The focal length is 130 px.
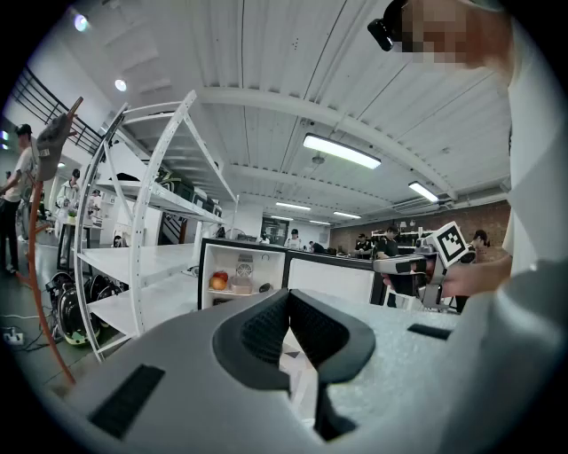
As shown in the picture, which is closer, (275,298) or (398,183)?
(275,298)

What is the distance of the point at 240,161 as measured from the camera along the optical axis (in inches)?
112.67

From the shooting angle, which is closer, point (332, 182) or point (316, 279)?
point (316, 279)

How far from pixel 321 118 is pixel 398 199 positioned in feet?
12.27

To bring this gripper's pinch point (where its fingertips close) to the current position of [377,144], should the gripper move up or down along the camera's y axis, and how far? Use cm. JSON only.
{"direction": "up", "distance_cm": 116.4}

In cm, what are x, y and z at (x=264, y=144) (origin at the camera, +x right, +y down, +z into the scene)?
(-37.1, -145.2, 220.3)

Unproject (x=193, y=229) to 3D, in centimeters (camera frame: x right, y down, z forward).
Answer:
(-341.3, 16.1, 443.9)

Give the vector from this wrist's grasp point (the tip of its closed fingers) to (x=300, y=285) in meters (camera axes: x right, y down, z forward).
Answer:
(0.056, 0.208, 0.430)

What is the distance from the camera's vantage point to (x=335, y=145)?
1507mm

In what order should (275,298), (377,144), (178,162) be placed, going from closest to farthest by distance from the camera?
(275,298)
(178,162)
(377,144)

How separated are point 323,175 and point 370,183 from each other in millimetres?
1213

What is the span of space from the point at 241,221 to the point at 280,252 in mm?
5003

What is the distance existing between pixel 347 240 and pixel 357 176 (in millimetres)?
2637

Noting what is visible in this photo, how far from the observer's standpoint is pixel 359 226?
455.8 centimetres

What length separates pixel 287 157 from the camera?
2513 mm

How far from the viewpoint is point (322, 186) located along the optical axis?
3.39 metres

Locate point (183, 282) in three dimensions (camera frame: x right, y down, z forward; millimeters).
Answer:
(-1121, 634, 1196)

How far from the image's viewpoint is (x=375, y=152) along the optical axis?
184.5 centimetres

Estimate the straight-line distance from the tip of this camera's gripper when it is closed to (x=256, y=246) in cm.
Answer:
53.5

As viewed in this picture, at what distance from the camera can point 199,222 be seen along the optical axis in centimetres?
217.1

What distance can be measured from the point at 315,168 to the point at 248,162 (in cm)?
154.4

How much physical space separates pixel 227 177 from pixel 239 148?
4.651 ft

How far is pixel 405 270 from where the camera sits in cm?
19.6

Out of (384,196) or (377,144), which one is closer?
(377,144)

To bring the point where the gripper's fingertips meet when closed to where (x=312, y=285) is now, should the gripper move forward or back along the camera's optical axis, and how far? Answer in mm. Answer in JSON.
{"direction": "forward", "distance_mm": 402}

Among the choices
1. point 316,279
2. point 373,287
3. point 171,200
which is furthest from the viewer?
point 171,200

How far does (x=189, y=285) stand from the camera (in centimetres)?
116.3
